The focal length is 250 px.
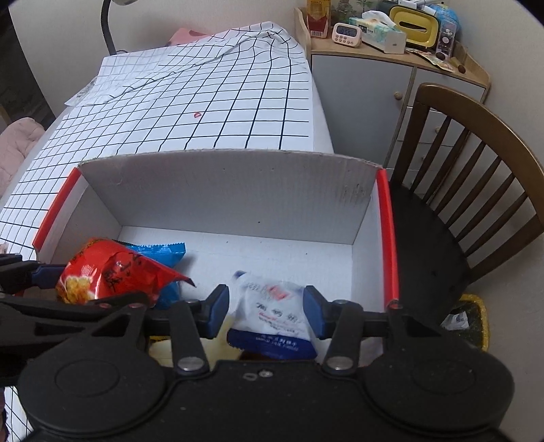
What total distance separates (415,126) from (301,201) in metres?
0.543

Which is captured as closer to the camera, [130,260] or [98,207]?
[130,260]

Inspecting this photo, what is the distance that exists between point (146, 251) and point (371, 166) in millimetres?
204

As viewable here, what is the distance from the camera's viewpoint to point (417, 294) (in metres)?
0.506

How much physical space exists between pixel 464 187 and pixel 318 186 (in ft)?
2.048

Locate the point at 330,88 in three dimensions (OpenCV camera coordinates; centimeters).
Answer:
(16.7, -37.5, 57.5)

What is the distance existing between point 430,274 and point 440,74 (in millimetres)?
552

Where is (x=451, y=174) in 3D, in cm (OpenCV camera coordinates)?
(53.0, -16.7, 57.7)

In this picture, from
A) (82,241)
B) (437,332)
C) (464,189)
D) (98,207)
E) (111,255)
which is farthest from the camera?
(464,189)

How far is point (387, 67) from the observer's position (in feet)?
1.652

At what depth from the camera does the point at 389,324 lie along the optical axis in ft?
0.253

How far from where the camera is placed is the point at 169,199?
0.225 m

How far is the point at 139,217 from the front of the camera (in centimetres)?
25.9

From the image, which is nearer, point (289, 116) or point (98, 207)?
point (98, 207)

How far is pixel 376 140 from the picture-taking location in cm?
71.6

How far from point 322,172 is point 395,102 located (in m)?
0.623

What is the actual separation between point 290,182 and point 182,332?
141 millimetres

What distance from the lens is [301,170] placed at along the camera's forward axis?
17.6 centimetres

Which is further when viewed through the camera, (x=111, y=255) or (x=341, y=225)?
(x=341, y=225)

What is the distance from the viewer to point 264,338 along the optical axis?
0.417 feet

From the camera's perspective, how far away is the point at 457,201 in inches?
22.53

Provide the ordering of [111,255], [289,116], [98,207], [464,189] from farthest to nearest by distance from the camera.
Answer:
[464,189]
[289,116]
[98,207]
[111,255]

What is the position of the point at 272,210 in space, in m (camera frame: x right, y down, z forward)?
(0.005, -0.018, 0.219)
